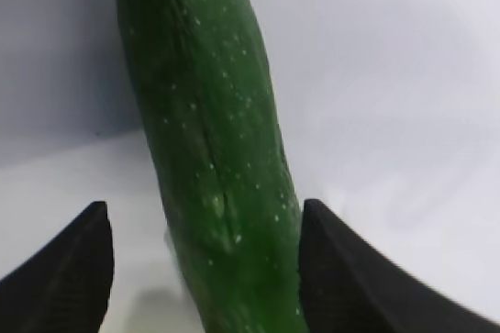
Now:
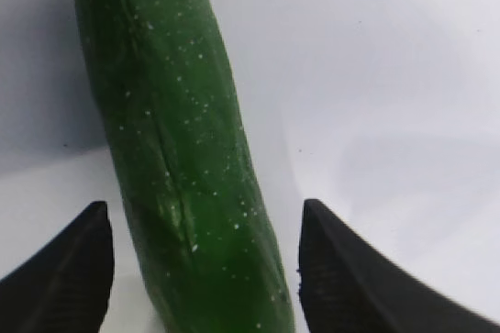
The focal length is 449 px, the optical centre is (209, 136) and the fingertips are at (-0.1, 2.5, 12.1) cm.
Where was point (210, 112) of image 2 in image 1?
[253, 107]
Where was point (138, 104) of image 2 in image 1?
[183, 97]
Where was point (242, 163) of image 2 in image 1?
[280, 157]
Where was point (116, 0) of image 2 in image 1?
out of view
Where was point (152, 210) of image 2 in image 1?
[194, 201]
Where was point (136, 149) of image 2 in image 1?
[179, 142]
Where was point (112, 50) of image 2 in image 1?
[158, 44]
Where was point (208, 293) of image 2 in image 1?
[251, 281]
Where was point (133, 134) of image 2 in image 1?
[177, 127]
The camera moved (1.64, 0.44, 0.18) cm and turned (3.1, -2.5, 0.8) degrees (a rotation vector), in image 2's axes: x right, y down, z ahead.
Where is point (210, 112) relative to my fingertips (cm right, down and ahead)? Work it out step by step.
Same point in image 1: (253, 107)
Lens distortion: small
With the camera's turn undone = (253, 107) rotated by (-3.1, 2.5, -0.8) degrees = (273, 130)
Disparity in x = 273 - 210 = 63 px
Pixels from centre = 273 - 209 = 64 px
Depth = (focal length * move right - pixels from centre * move ahead) / disparity = (449 * 1.64 - 64 * 0.18) / 63 = (736.36 - 11.52) / 63 = 724.84 / 63 = 11.5 cm
Right of the camera = (x - centre x) * depth / focal length = (210 - 209) * 11.5 / 449 = 0.0 cm
Down from the camera = (y - centre y) * depth / focal length = (112 - 136) * 11.5 / 449 = -0.6 cm
Offset = (right, down, depth) - fingertips = (0.0, -0.6, 11.5) - (-0.1, 2.5, 12.1) = (0.1, -3.1, -0.6) cm
Between the fingers? no
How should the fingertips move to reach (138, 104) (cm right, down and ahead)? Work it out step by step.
Same point in image 1: (183, 97)
Lens distortion: small
With the camera's turn undone = (183, 97) rotated by (-3.1, 2.5, -0.8) degrees = (202, 122)
Disparity in x = 202 - 138 = 64 px
Pixels from centre = 202 - 209 = -7 px
Depth = (focal length * move right - pixels from centre * move ahead) / disparity = (449 * 1.64 - (-7) * 0.18) / 64 = (736.36 - (-1.26)) / 64 = 737.62 / 64 = 11.5 cm
Right of the camera = (x - centre x) * depth / focal length = (138 - 209) * 11.5 / 449 = -1.8 cm
Down from the camera = (y - centre y) * depth / focal length = (104 - 136) * 11.5 / 449 = -0.8 cm
Offset = (right, down, depth) - fingertips = (-1.8, -0.8, 11.5) - (-0.1, 2.5, 12.1) = (-1.7, -3.3, -0.6) cm
Between the fingers? no
